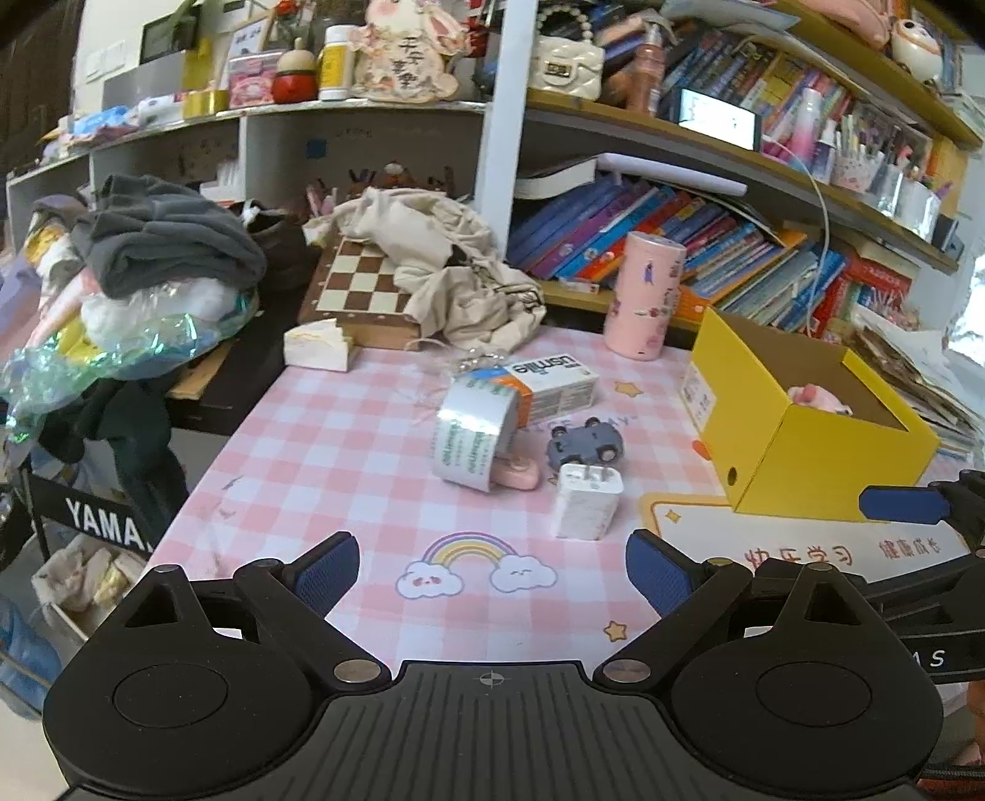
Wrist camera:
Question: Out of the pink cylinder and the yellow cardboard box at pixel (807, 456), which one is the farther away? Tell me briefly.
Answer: The pink cylinder is more distant.

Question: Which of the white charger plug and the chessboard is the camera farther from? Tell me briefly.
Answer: I'd go with the chessboard.

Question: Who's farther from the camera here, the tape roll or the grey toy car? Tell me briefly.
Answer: It would be the grey toy car.

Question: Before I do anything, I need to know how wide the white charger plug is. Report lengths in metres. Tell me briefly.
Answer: Looks like 0.044 metres.

